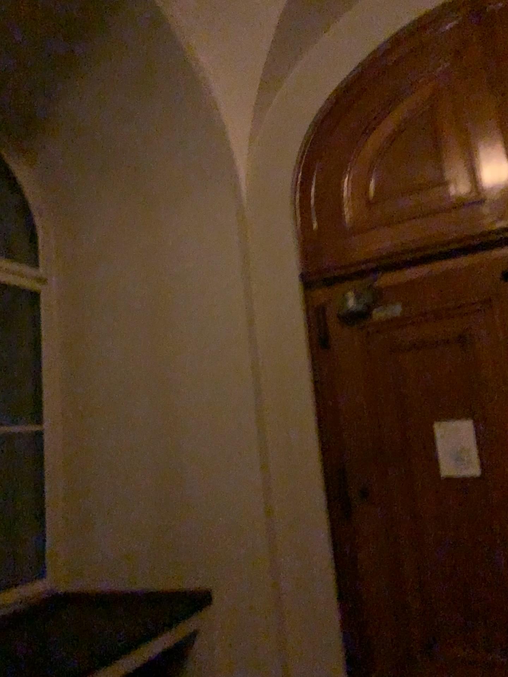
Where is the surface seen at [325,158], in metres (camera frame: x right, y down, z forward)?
(0.49, -1.16, 3.78)

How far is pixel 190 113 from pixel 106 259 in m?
1.17

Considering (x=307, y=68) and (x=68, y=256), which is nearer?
(x=307, y=68)

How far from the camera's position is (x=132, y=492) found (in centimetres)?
371

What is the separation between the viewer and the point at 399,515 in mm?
3221

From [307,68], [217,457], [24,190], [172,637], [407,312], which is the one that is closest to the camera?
[172,637]

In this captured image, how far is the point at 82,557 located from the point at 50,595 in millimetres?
281

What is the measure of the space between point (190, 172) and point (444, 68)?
1.75m

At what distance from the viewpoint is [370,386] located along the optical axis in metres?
3.41

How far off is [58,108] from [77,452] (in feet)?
7.69

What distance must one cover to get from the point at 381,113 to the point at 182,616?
328 centimetres

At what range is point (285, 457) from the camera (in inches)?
140

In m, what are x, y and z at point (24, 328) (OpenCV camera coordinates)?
(-1.70, -0.02, 4.17)

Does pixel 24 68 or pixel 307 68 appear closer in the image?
pixel 24 68

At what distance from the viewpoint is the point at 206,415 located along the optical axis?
11.9ft

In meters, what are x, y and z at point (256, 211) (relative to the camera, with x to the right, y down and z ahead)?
(0.03, -0.83, 3.90)

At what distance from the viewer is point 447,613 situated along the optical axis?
3.02m

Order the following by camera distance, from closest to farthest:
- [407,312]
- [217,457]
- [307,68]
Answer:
[407,312], [217,457], [307,68]

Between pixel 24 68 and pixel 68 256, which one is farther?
pixel 68 256

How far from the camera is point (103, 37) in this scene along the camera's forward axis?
346cm

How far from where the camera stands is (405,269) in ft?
11.0

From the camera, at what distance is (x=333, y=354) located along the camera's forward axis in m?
3.60

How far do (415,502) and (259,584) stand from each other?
3.45ft
